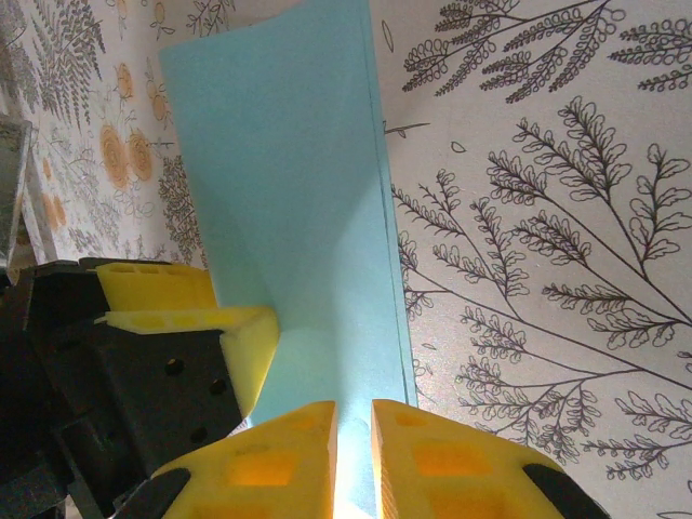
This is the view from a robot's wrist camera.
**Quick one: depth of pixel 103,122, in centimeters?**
26.3 cm

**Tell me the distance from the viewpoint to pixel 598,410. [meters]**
0.101 m

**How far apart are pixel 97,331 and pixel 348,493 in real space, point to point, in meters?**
0.122 m

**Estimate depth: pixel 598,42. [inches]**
3.2 in

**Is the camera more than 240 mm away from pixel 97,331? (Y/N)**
N

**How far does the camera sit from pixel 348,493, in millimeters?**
181 mm

